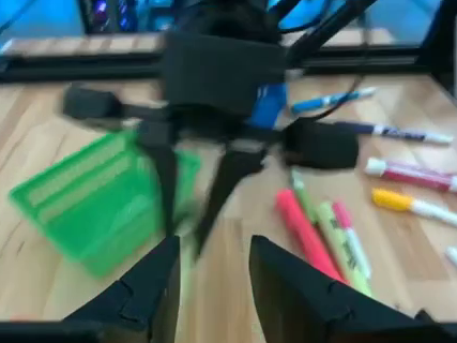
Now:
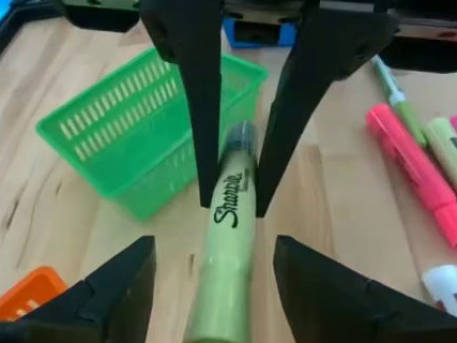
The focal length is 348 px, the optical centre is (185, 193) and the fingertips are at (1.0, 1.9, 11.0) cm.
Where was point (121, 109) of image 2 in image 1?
[78, 183]
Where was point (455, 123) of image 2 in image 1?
[335, 208]
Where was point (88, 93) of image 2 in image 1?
[54, 168]
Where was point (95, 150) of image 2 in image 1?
[55, 216]
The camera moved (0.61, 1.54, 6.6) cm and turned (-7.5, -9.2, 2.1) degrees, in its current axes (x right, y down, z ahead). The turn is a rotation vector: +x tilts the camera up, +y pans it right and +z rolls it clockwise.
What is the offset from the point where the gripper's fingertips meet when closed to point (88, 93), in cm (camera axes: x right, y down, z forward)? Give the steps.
In image 1: (54, 168)
Lens distortion: small
Corrected for the turn = (54, 168) rotated by (7.5, 9.2, -2.1) degrees = (111, 127)
Disparity in y = 127 − 93 = 34 px
Pixels from centre = 127 − 193 = -66 px
Depth = (focal length × move down − pixels from centre × move ahead) ÷ disparity = (348 × 1.54 − (-66) × 6.6) ÷ 34 = (535.92 − (-435.6)) ÷ 34 = 971.52 ÷ 34 = 28.6 cm
Right of the camera = (x − centre x) × depth ÷ focal length = (88 − 185) × 28.6 ÷ 348 = -8.0 cm
Down from the camera = (y − centre y) × depth ÷ focal length = (93 − 193) × 28.6 ÷ 348 = -8.2 cm
Offset = (right, down, depth) − fingertips = (-8.0, -8.2, 28.6) − (1.0, 1.9, 11.0) = (-9.0, -10.1, 17.6) cm
Between the fingers? no
